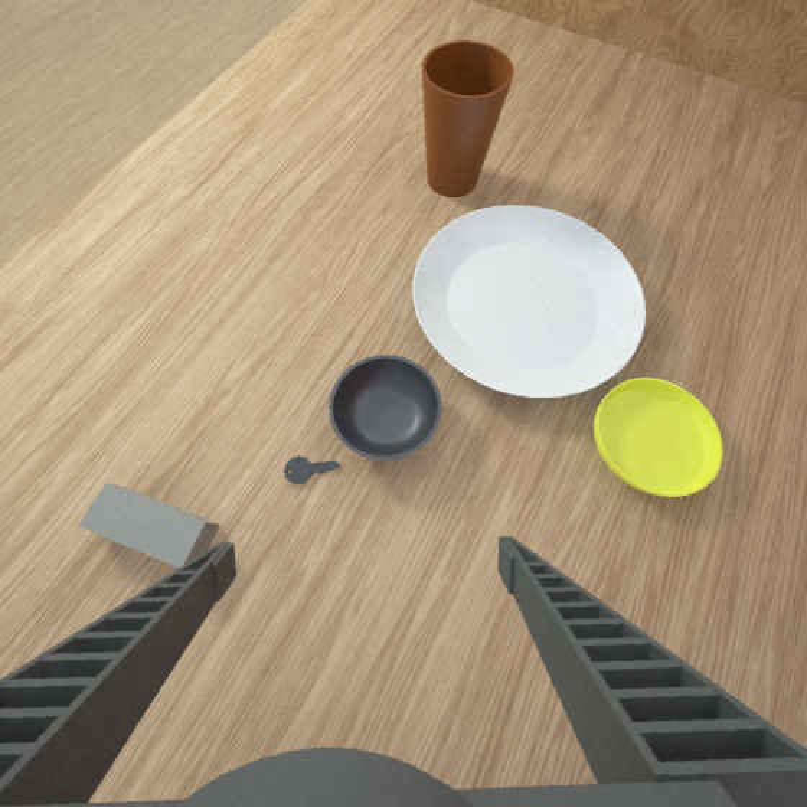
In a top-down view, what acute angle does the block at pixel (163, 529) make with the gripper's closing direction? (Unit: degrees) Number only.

21

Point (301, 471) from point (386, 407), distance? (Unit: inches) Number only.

3

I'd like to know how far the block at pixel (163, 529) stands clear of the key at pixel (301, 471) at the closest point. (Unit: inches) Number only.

2

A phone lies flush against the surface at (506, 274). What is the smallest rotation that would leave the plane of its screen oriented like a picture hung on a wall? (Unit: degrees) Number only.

90

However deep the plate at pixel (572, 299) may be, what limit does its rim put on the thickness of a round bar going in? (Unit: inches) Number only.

8

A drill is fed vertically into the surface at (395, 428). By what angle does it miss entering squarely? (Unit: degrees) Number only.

1

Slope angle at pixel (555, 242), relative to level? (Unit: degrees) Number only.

24

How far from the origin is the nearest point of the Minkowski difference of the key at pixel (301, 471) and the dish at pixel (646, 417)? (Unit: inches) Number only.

8

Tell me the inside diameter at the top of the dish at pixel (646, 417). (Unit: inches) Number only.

4

